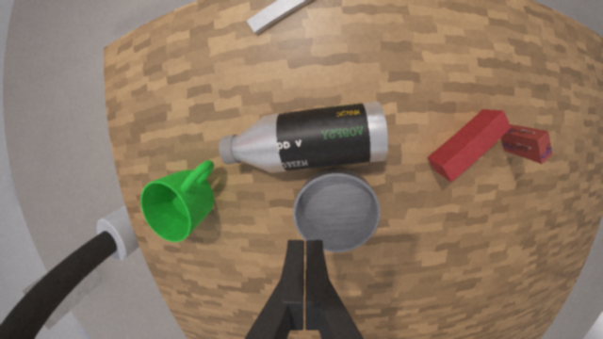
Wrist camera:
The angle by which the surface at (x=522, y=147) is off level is 90 deg.
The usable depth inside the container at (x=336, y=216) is 3.3 cm.
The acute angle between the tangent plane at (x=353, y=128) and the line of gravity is 74 deg.
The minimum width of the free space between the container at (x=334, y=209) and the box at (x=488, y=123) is 7.1 cm.
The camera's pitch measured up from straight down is 17 deg.
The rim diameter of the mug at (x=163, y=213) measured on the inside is 7.1 cm.
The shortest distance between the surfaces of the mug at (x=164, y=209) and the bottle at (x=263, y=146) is 1.7 cm.
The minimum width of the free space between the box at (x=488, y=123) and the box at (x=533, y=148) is 1.8 cm.
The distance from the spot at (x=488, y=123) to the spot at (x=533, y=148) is 6.1 cm.
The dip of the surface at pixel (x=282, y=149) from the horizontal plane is 6 deg.
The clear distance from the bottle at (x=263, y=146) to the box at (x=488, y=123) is 5.8 cm.
